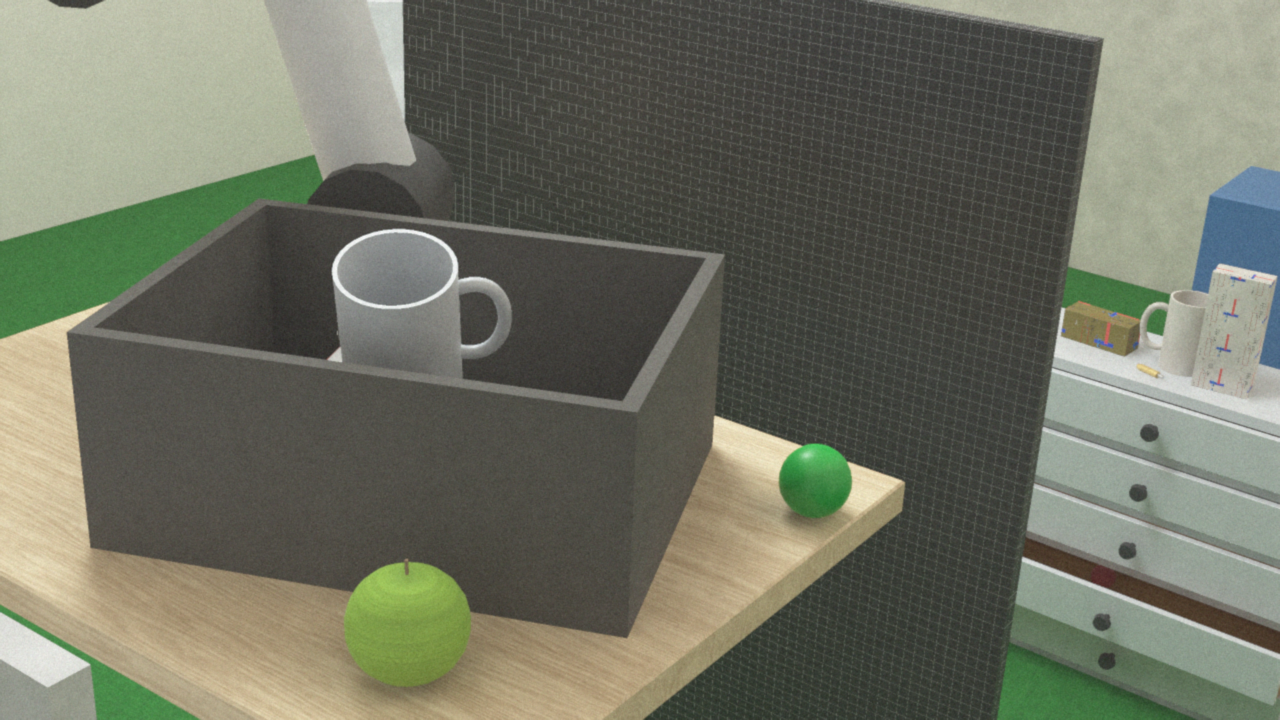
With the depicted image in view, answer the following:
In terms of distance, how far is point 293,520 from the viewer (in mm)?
1143

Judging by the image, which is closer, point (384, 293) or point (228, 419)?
point (228, 419)

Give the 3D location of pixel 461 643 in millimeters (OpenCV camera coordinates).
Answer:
(-112, 179, 1041)

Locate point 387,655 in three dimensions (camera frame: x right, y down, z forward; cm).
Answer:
(-15.6, 18.2, 101.9)

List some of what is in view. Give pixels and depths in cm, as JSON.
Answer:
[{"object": "ball", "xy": [815, 481], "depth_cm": 124.5}]

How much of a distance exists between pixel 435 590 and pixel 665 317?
380mm

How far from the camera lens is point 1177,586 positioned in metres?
2.558

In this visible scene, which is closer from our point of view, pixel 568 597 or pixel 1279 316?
pixel 568 597

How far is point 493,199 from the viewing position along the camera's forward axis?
6.093 ft

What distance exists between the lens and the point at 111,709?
2517mm

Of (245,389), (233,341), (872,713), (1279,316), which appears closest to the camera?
(245,389)

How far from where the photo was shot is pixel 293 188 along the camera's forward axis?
15.710 feet

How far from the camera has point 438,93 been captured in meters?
1.856

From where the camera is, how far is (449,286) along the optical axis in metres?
1.121

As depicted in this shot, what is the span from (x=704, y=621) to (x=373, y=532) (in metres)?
0.235

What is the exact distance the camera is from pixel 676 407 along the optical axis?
1187 millimetres

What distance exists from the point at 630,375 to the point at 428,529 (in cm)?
29.6

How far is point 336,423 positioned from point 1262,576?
1.779 metres
